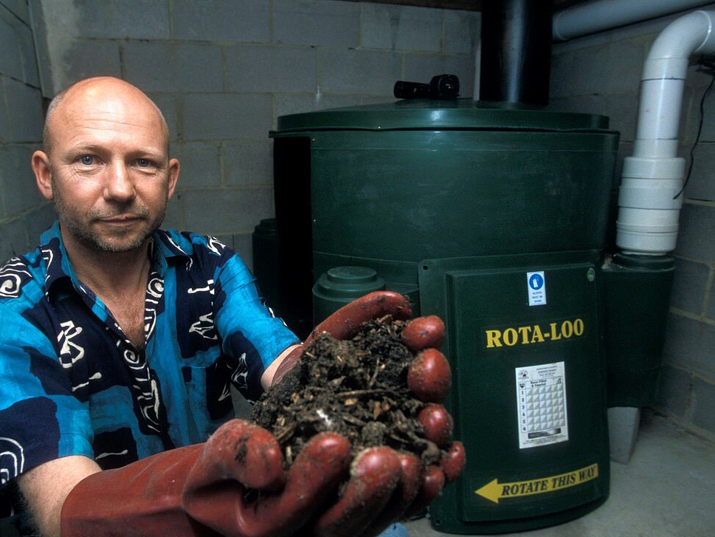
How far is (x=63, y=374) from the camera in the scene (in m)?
0.80

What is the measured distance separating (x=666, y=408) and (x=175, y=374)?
6.36 ft

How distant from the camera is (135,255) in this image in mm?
1012

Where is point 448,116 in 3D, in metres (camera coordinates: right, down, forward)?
(0.24, -0.40, 1.29)

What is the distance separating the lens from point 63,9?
1997 millimetres

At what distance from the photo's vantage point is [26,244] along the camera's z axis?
153 centimetres

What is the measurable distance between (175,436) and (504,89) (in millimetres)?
1748

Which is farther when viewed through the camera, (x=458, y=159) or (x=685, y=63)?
(x=685, y=63)

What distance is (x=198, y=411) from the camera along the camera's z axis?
1.12 metres

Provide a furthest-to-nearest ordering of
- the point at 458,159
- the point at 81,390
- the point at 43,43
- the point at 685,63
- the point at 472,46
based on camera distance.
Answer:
1. the point at 472,46
2. the point at 43,43
3. the point at 685,63
4. the point at 458,159
5. the point at 81,390

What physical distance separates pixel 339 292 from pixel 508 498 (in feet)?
2.49

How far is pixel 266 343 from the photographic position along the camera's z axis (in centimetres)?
102

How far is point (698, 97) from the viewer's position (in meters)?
1.77

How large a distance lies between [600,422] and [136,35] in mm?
2325

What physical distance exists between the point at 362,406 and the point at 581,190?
3.64ft

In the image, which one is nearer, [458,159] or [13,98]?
[458,159]

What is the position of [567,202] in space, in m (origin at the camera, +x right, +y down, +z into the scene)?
(0.60, -0.19, 1.40)

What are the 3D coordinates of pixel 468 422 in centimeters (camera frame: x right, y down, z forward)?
(31, 43, 137)

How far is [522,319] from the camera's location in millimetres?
1383

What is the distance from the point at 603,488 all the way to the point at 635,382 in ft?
1.19

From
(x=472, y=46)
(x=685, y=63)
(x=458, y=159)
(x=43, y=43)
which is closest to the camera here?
(x=458, y=159)

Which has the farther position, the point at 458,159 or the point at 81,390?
the point at 458,159

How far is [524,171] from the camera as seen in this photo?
134 cm
